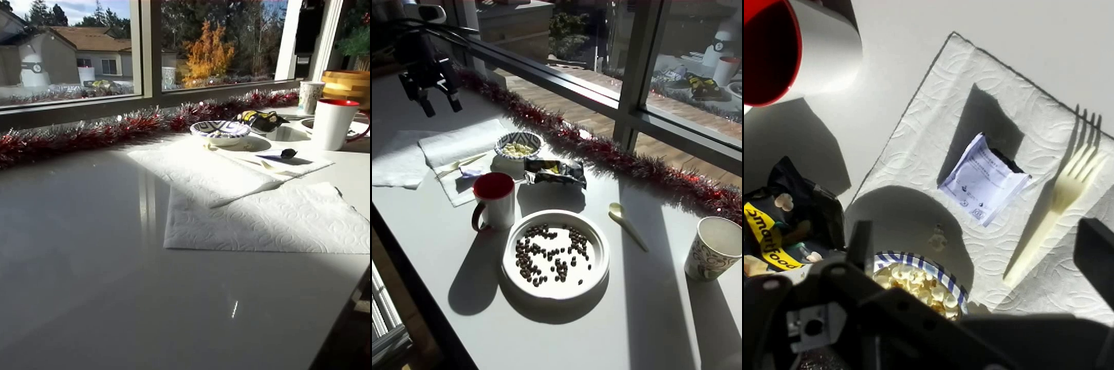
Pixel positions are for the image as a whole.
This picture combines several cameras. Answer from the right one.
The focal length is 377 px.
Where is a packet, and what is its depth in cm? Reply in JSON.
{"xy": [985, 180], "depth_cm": 34.0}
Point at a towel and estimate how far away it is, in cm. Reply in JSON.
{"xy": [929, 123], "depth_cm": 36.5}
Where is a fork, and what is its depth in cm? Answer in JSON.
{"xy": [1062, 203], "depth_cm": 34.0}
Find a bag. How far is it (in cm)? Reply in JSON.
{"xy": [779, 230], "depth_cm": 40.0}
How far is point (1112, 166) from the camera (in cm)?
32.1
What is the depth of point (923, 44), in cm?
34.9
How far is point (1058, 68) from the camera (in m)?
0.315
